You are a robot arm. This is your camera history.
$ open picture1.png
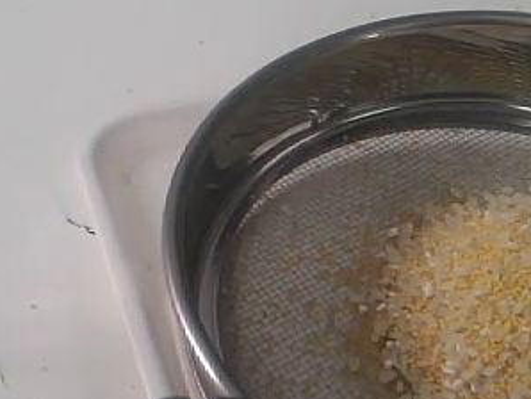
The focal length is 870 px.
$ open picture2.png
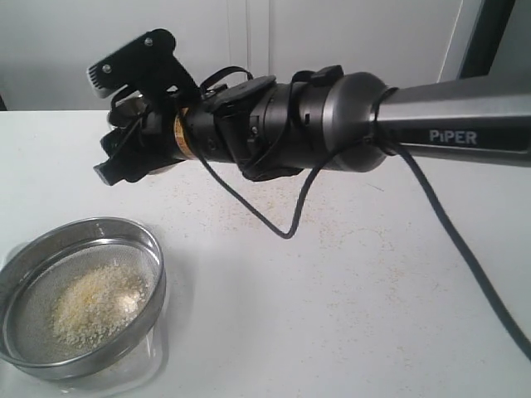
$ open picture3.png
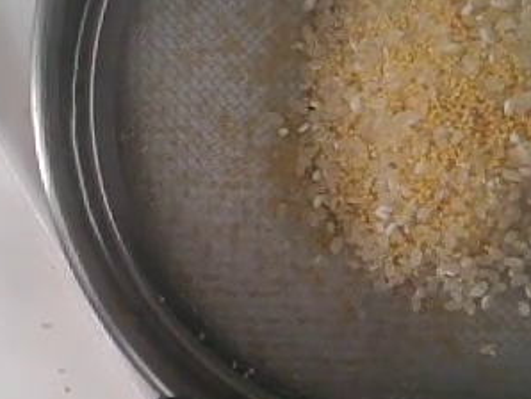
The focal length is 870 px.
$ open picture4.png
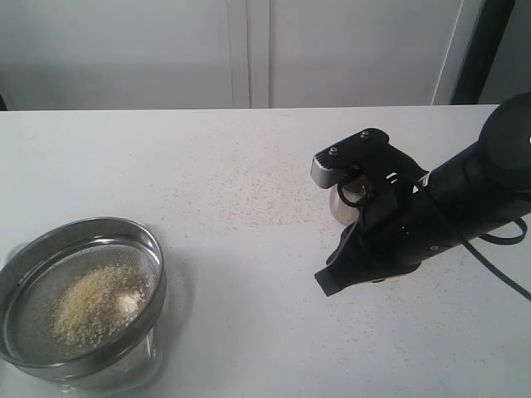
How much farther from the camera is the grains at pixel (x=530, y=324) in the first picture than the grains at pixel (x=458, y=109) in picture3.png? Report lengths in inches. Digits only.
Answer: 1.5
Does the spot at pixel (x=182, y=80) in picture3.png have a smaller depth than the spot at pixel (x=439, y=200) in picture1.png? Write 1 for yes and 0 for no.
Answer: 1
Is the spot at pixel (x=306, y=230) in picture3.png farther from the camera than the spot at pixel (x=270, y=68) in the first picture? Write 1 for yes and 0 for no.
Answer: 0
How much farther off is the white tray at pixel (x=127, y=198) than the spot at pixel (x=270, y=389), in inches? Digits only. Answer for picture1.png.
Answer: 2.3
